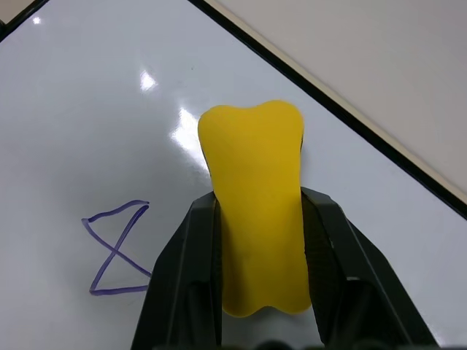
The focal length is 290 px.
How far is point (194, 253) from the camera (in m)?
0.067
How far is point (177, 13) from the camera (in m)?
0.139
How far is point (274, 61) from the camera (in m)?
0.131
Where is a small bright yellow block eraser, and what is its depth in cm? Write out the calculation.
Pixel: (250, 145)
Endpoints: (249, 108), (261, 307)
Span in the image = √((261 - 249)² + (307 - 108)²) = 199 px
True span ≈ 6.5 cm
Depth = focal length · true span / span in the image = 290 · 6.5 / 199 = 9.5 cm
